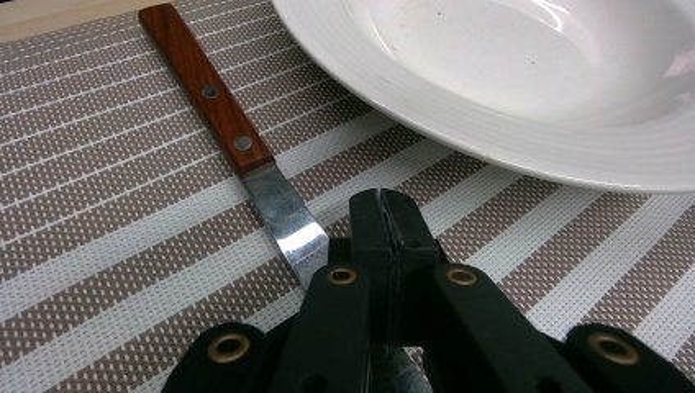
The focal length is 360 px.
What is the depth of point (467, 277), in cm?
7.2
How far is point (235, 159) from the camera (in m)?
0.117
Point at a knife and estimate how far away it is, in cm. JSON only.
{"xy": [297, 233], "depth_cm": 11.0}
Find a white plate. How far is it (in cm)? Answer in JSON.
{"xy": [541, 84], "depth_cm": 15.1}
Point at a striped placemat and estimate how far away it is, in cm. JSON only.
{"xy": [141, 261], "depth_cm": 10.3}
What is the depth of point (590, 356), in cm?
5.3
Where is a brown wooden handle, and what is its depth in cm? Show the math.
Pixel: (215, 103)
Edge pixels: (190, 96), (218, 77)
Size in the image = sqrt((218 - 190)^2 + (96 - 77)^2) = 34 px
True size ≈ 1.3 cm
Distance = focal length * true size / size in the image = 360 * 1.3 / 34 = 13.8 cm
